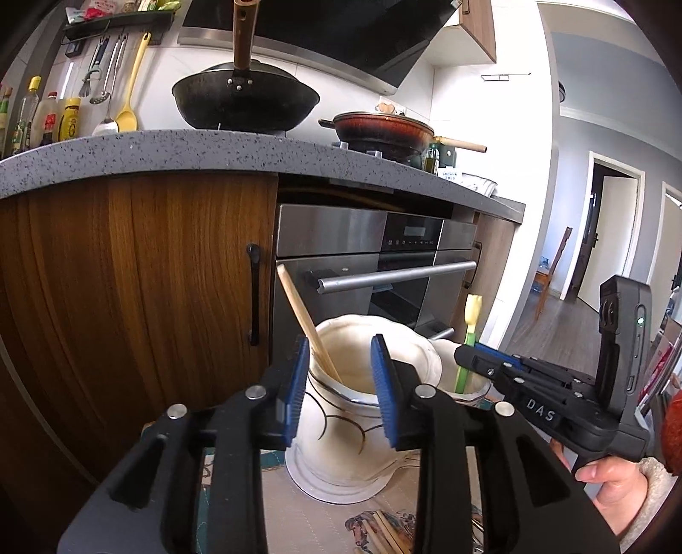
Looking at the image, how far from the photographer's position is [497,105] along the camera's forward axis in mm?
842

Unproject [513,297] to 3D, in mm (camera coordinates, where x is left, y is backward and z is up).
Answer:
(-775, -971, -78)

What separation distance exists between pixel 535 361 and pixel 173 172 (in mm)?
403

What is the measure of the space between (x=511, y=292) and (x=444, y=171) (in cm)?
61.1

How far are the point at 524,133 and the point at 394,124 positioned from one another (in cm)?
70.0

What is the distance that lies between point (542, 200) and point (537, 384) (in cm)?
106.0

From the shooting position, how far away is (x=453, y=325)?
2.708 ft

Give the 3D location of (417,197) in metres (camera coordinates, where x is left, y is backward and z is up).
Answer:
(-0.208, -0.642, 0.215)

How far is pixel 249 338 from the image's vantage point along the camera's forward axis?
37.1 cm

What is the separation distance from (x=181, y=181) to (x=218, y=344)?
0.754 ft

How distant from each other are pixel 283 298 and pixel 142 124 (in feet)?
2.36

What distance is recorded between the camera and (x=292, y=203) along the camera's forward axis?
349 millimetres

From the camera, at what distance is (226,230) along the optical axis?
0.978 ft

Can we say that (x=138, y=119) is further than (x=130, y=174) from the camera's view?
Yes

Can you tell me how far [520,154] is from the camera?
82.8 centimetres

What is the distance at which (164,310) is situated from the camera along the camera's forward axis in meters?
0.28

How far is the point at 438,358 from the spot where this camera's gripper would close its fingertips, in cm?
6.8

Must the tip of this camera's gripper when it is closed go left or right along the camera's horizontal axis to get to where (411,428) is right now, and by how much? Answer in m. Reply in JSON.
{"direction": "right", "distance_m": 0.023}

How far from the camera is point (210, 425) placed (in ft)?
0.22

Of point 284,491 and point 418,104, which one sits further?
point 418,104

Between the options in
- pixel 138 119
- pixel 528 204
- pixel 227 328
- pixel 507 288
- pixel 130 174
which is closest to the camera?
pixel 130 174

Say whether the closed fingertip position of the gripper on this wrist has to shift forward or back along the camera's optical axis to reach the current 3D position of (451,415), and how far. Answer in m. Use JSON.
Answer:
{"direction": "back", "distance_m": 0.063}

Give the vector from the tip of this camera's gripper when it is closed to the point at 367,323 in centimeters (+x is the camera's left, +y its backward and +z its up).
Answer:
(-2.1, -5.0, 0.4)

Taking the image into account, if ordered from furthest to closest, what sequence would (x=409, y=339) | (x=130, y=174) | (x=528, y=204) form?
(x=528, y=204) → (x=130, y=174) → (x=409, y=339)

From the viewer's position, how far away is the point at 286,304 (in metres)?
0.39

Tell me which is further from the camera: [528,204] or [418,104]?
[418,104]

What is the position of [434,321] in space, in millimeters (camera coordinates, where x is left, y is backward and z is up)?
(-282, -721, -121)
